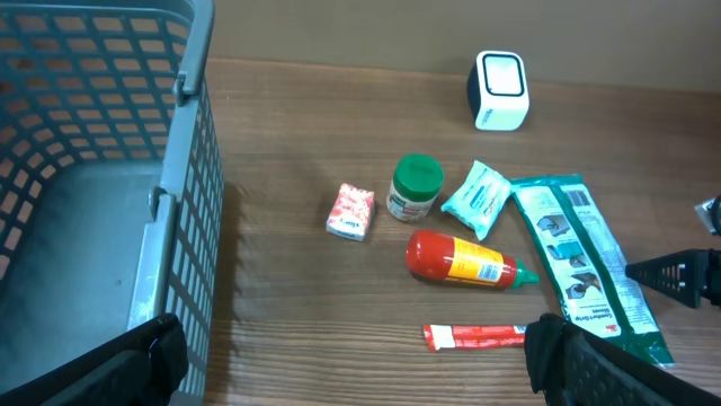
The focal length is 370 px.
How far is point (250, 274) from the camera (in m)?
0.482
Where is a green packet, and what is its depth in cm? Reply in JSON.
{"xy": [604, 306], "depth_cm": 48.1}
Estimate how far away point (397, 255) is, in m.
0.518
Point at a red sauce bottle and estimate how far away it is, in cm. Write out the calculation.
Pixel: (444, 258)
Opposite edges: (468, 282), (477, 244)
Size in the image = sqrt((477 - 468)^2 + (282 - 244)^2) = 39 px
Actual size ≈ 5.0 cm
Distance = focal length * actual size / size in the image = 370 * 5.0 / 39 = 47.4 cm
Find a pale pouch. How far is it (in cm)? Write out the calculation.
Pixel: (477, 202)
Opposite edges: (462, 186), (498, 213)
Size in the image = sqrt((498 - 462)^2 + (213 - 186)^2) = 45 px
Actual size ≈ 6.6 cm
Distance = focal length * actual size / size in the image = 370 * 6.6 / 45 = 54.3 cm
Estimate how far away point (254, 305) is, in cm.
46.2
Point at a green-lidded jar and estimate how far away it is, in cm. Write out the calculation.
Pixel: (417, 184)
Opposite edges: (404, 220), (426, 155)
Size in the image = sqrt((426 - 404)^2 + (220 - 155)^2) = 69 px
Actual size ≈ 9.8 cm
Distance = focal length * actual size / size in the image = 370 * 9.8 / 69 = 52.6 cm
